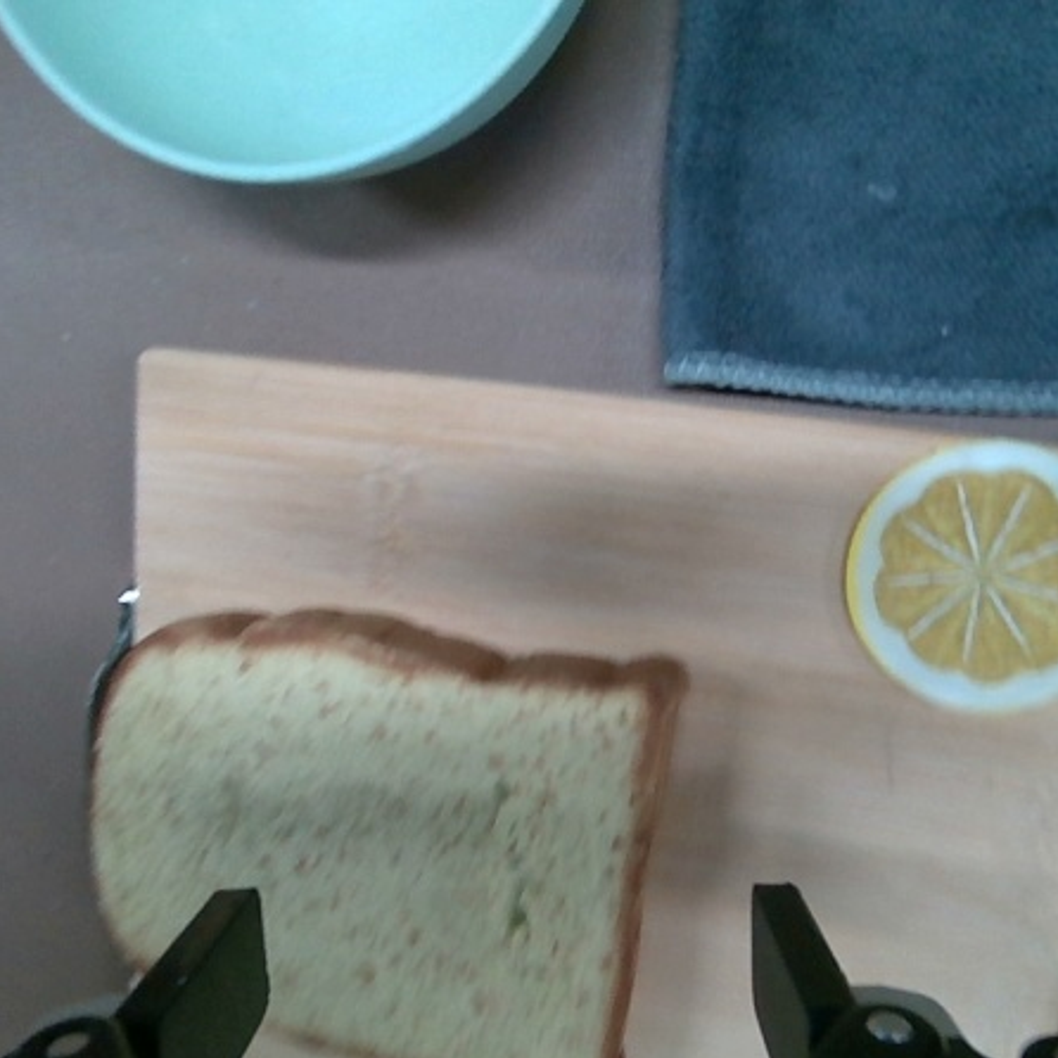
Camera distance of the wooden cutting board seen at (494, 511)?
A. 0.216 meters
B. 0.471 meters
A
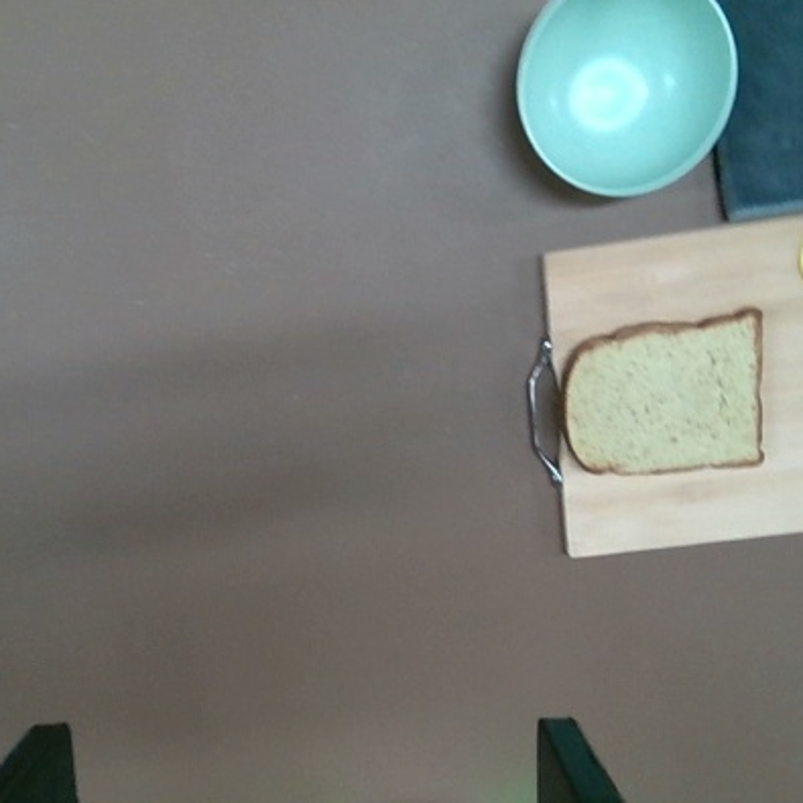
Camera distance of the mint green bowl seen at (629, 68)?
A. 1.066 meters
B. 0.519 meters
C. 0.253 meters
B
